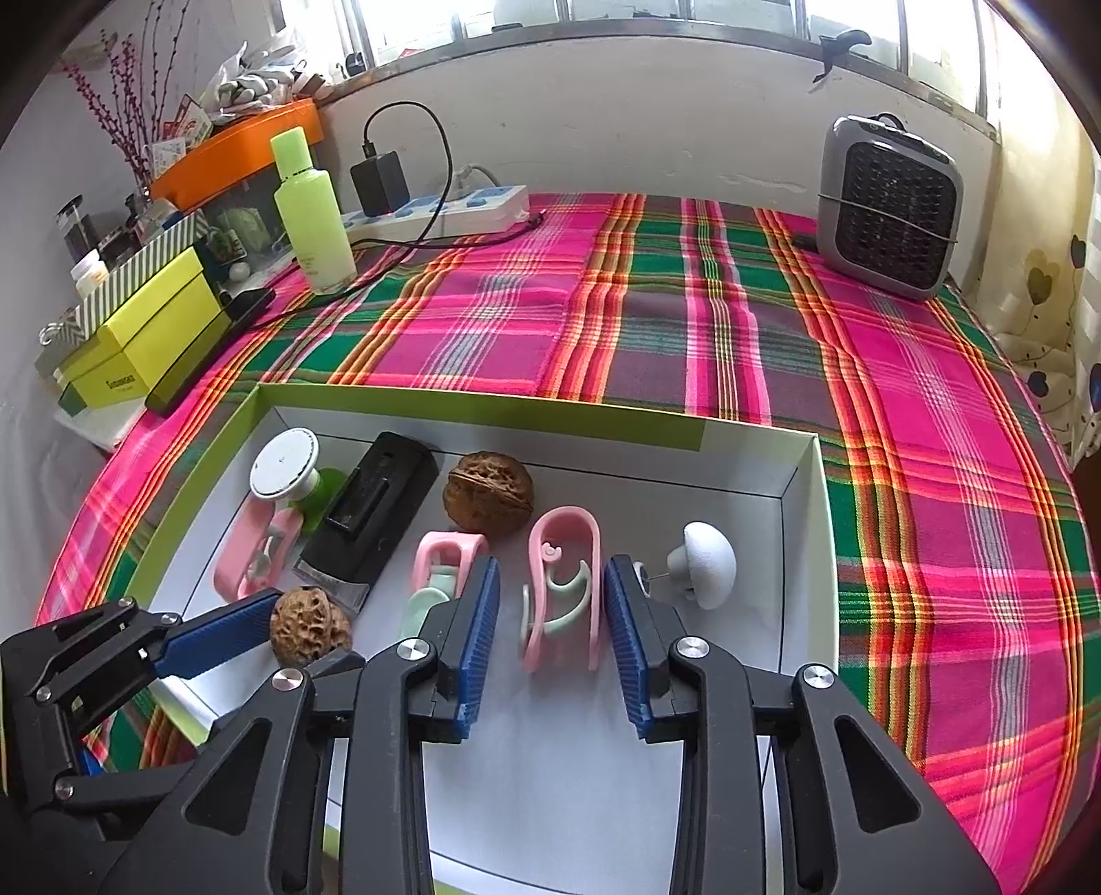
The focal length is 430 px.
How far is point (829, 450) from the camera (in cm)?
15.2
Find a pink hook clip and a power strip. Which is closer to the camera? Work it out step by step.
Pink hook clip: pixel (568, 523), depth ≈ 12.9 cm
Power strip: pixel (490, 209), depth ≈ 32.1 cm
Depths: 12.9 < 32.1
Closer: pink hook clip
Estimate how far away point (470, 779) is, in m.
0.097
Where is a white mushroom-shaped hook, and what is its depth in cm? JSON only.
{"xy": [701, 566], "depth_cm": 10.7}
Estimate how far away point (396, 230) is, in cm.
34.9
